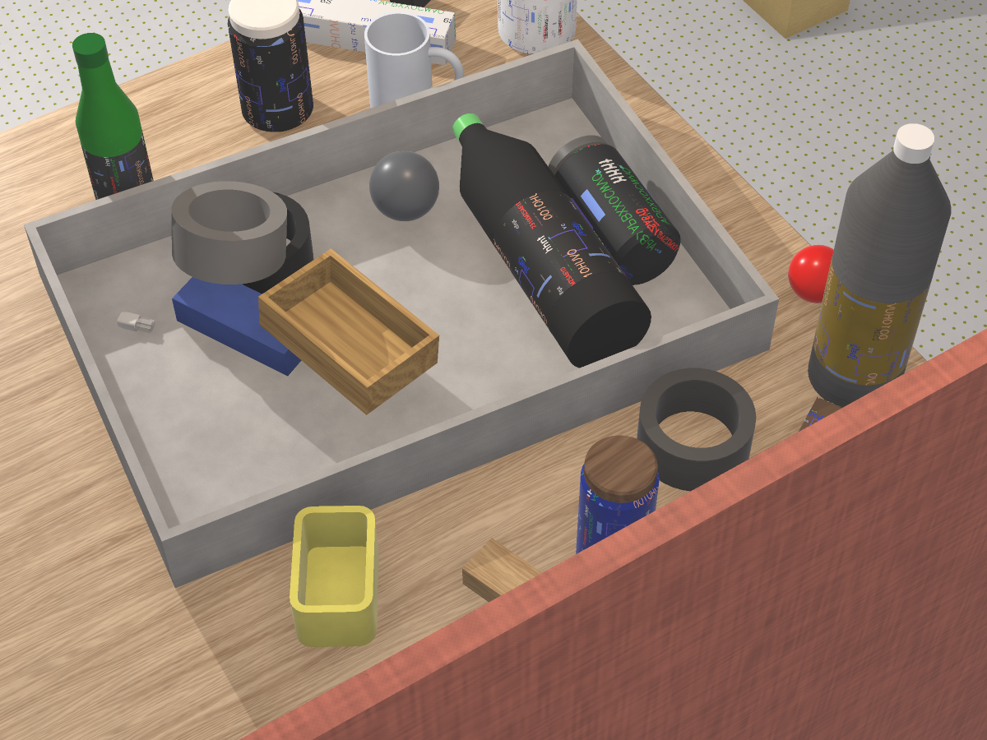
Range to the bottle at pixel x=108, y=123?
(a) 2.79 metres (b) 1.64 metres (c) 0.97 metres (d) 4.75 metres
b
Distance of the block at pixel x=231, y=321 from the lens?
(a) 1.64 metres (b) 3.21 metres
a
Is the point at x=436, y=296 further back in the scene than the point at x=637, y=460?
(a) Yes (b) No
a
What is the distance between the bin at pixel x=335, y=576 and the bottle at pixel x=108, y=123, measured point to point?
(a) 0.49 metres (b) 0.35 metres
a
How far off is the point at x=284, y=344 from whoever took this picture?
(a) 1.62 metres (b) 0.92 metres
a
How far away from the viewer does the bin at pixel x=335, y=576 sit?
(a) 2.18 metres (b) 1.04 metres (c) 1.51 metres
c
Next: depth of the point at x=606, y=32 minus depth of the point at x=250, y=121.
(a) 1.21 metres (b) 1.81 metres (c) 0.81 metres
a
